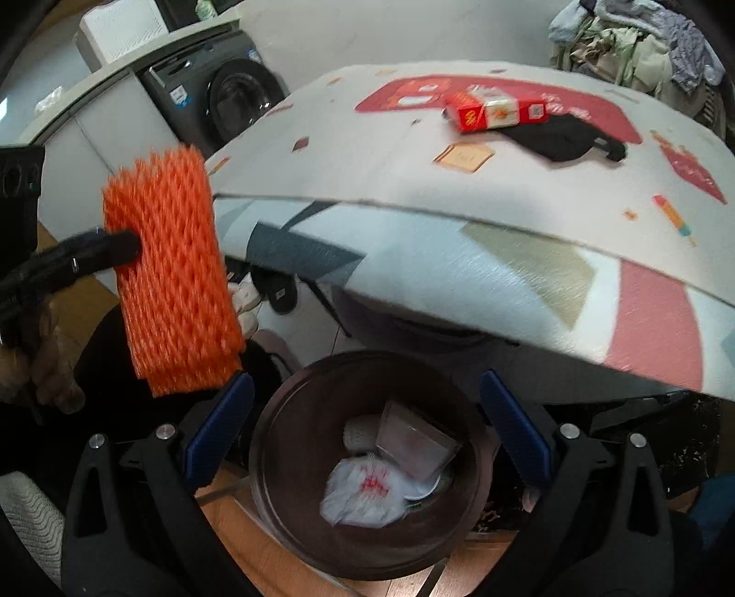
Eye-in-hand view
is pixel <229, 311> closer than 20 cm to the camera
Yep
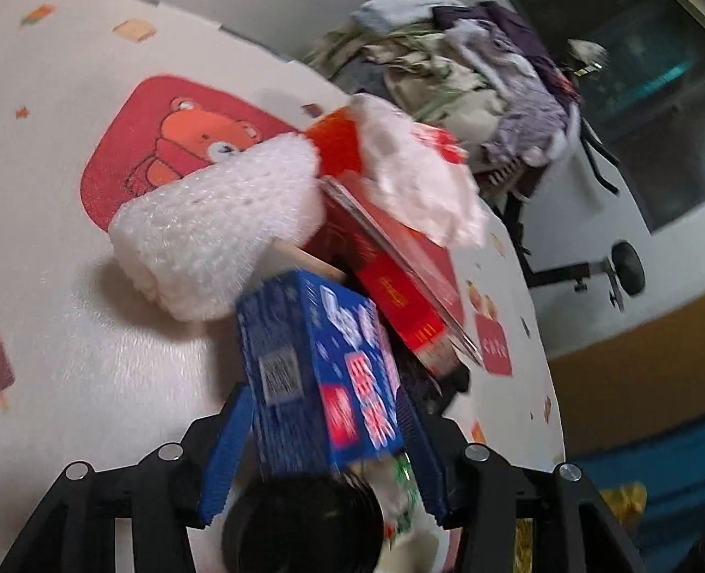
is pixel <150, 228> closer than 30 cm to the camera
Yep
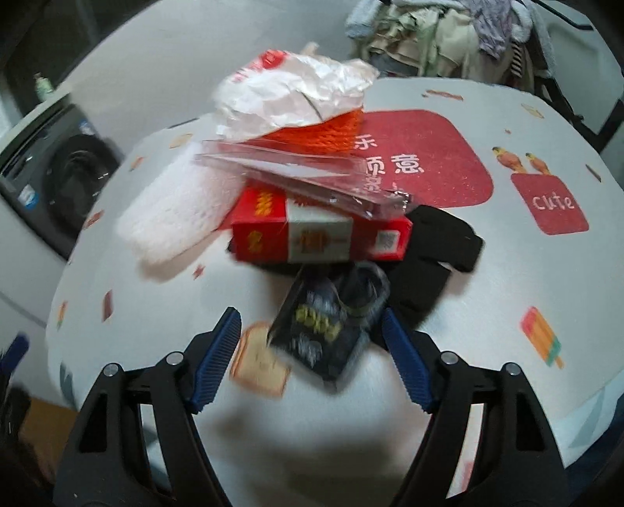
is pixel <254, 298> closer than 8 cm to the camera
Nope
